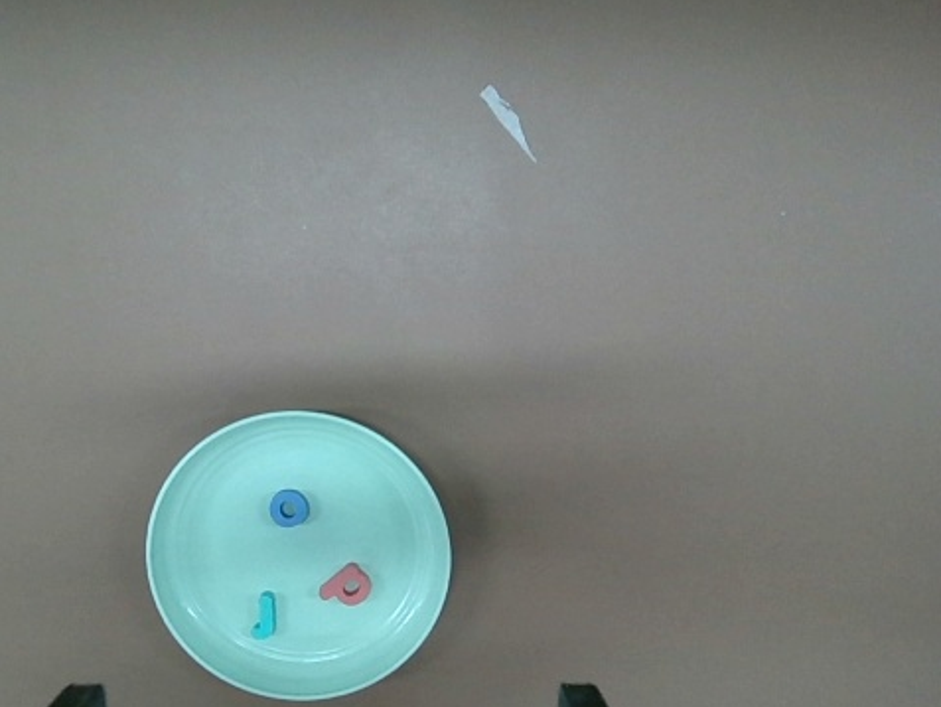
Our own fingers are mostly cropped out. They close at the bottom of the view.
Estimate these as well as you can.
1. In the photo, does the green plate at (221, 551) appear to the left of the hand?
Yes.
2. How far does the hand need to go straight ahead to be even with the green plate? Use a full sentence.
The along-axis distance from the fingertips to the green plate works out to 34.2 cm.
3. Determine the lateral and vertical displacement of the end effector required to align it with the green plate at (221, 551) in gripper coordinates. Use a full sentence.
The sideways and vertical offset from the gripper's axis to the green plate at (221, 551) is 9.8 cm left and 6.2 cm down.
